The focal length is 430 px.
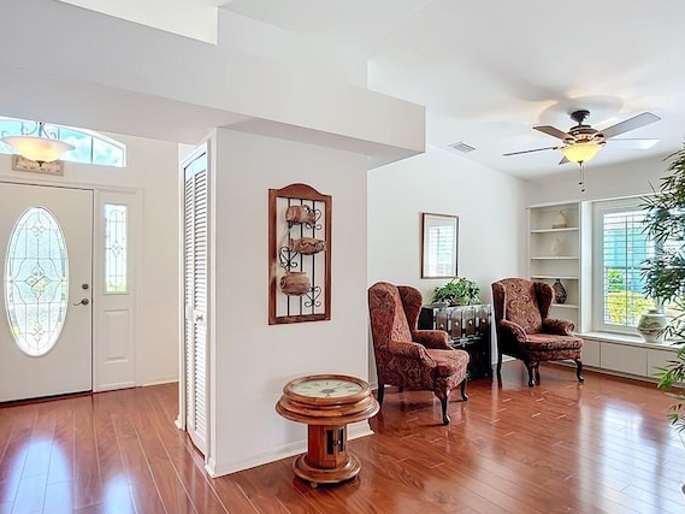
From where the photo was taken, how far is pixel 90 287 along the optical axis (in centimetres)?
441

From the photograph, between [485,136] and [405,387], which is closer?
[405,387]

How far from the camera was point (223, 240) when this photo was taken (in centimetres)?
275

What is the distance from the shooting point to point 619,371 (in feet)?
16.9

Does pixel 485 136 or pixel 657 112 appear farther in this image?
pixel 485 136

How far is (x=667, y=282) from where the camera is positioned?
216 centimetres

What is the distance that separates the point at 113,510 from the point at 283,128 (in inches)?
93.7

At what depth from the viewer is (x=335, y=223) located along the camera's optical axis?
3.25 metres

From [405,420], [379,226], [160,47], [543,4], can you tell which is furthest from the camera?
[379,226]

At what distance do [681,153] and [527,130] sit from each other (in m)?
2.57

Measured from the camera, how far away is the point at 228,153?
2775 mm

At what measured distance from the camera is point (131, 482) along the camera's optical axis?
2.58 m

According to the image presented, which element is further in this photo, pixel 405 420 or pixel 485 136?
pixel 485 136

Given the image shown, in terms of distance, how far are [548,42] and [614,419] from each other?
10.2ft

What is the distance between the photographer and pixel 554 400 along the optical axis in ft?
13.9

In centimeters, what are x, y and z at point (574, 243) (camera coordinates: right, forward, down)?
(313, 582, -18)

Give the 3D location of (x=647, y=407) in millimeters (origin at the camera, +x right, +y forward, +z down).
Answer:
(2845, 4050, 1406)

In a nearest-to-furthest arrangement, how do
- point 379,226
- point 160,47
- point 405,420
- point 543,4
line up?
point 160,47
point 543,4
point 405,420
point 379,226

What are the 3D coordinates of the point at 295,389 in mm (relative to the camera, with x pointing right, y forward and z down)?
(-301, 2746, 846)

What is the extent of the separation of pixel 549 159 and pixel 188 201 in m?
4.35

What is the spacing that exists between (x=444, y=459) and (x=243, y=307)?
1709 millimetres

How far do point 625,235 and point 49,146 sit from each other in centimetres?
627

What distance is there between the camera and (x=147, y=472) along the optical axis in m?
2.70
